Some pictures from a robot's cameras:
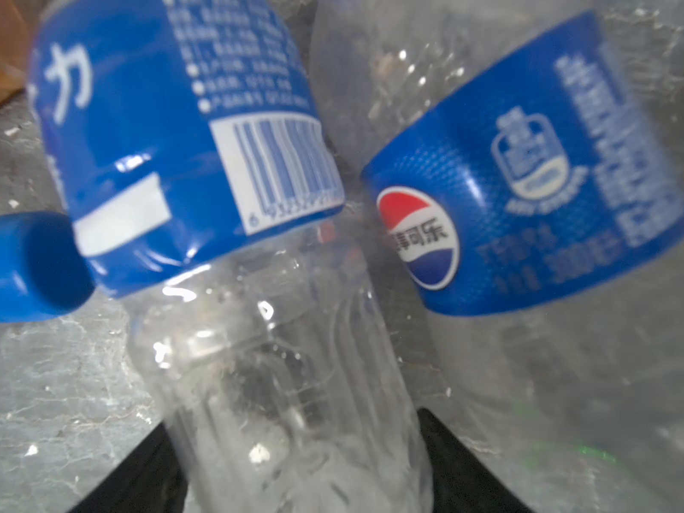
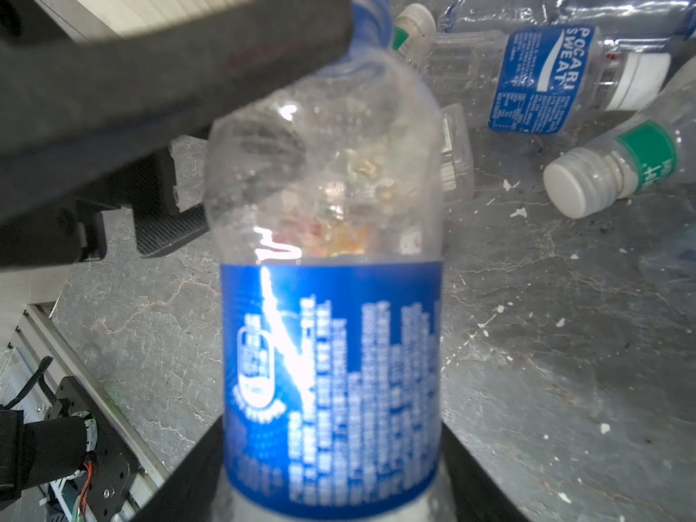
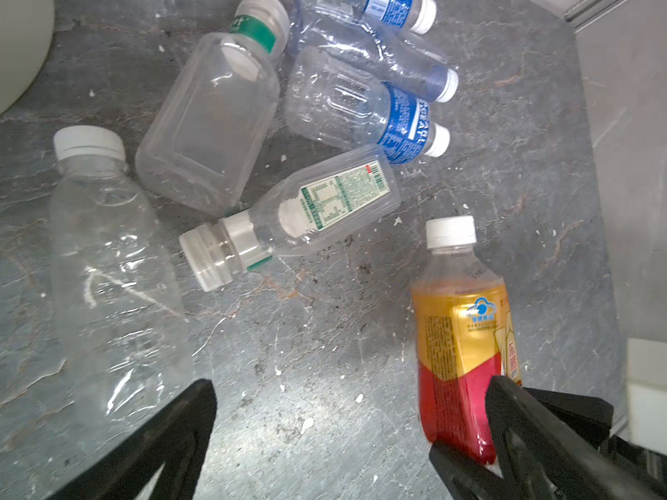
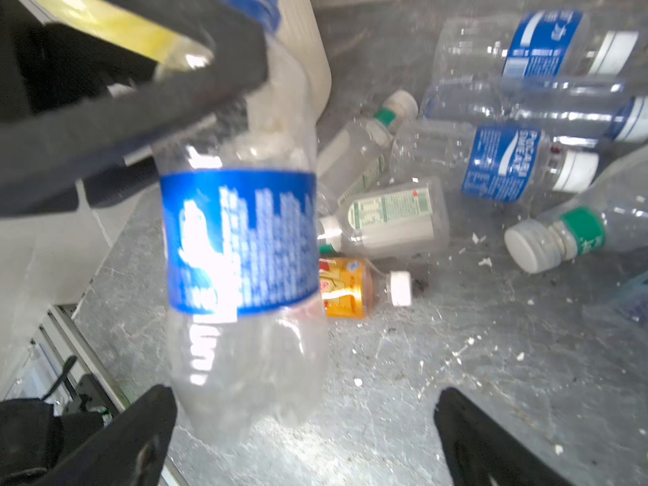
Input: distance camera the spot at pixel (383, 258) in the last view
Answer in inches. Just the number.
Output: 12.3
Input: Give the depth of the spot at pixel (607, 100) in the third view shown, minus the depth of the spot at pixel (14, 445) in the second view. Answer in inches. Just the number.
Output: 9.3
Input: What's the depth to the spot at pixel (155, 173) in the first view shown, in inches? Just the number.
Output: 1.8
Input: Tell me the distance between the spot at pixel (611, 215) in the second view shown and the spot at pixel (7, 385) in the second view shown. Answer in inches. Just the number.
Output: 32.4
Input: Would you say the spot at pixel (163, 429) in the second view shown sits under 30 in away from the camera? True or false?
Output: True
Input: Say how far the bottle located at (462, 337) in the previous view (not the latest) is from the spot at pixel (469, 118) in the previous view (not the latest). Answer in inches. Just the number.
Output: 12.4
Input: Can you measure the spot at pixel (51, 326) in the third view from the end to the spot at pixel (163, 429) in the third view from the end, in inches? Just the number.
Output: 12.9
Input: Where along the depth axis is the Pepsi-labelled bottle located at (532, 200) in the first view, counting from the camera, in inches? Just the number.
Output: 2.2
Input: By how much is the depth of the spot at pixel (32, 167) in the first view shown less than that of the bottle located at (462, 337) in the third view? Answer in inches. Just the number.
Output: 2.3
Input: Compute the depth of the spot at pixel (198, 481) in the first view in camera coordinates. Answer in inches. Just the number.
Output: 2.3
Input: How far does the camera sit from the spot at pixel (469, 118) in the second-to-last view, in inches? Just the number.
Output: 14.1
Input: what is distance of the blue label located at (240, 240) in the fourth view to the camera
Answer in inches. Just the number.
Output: 3.1
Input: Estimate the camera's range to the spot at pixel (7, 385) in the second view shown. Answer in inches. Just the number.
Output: 17.8
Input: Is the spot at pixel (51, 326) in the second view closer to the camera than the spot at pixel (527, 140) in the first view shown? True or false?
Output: False
